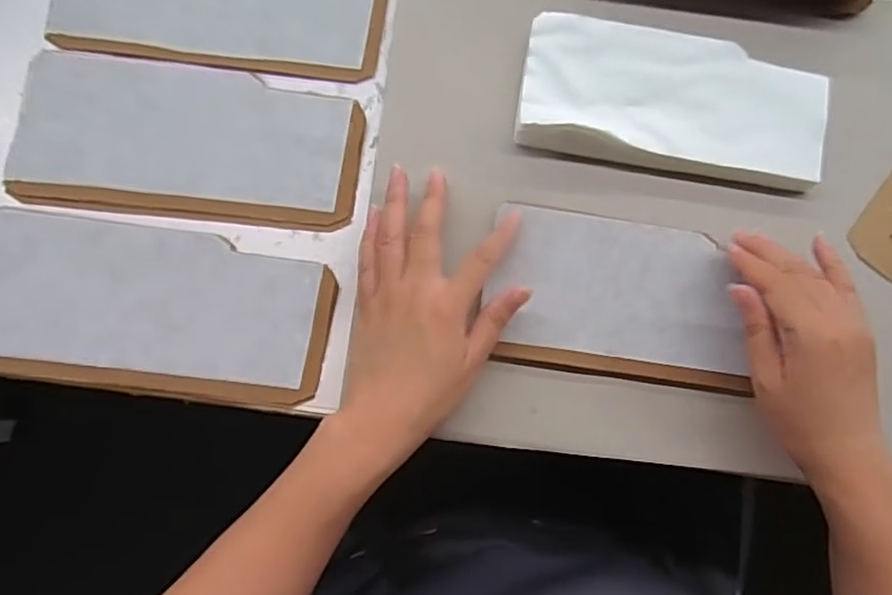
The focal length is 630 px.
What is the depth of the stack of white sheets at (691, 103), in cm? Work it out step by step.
Edges: (523, 75), (825, 129)
Physical size ≈ 21.8 cm
Apparent size = √((825 − 523)² + (129 − 75)²) = 307 px
Depth = focal length × physical size / apparent size = 630 × 21.8 / 307 = 44.7 cm
